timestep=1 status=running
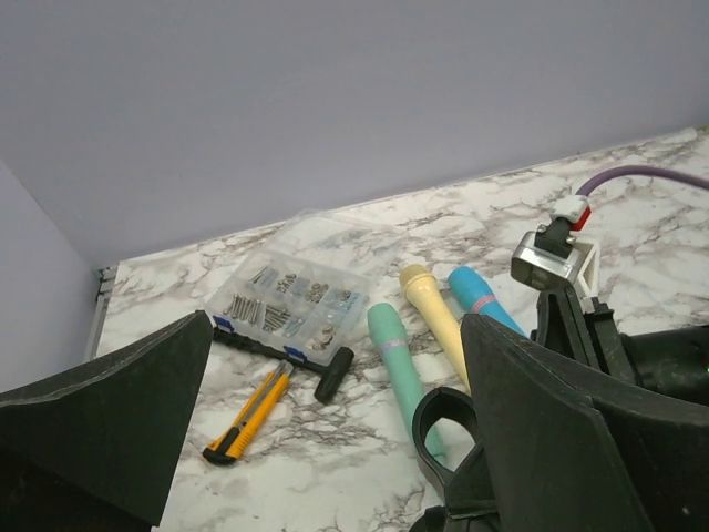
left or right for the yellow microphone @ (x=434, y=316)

Right

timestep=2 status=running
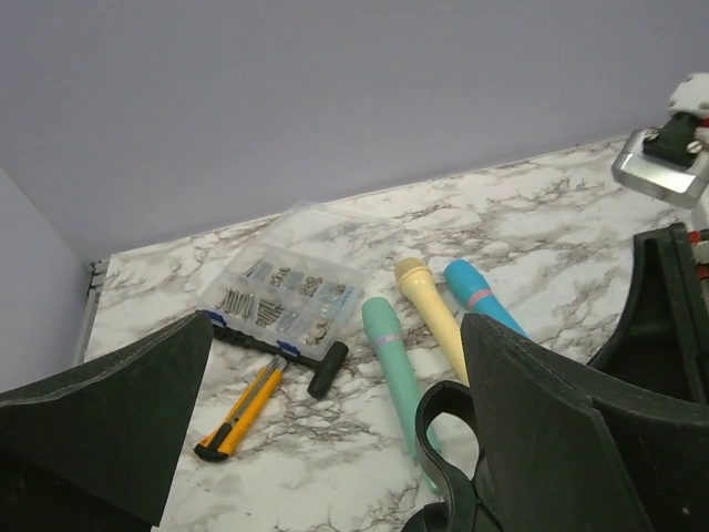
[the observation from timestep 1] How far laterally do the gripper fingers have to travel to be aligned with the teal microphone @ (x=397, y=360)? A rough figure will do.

53 millimeters to the right

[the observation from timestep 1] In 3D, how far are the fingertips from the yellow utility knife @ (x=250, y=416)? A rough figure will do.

402 millimeters

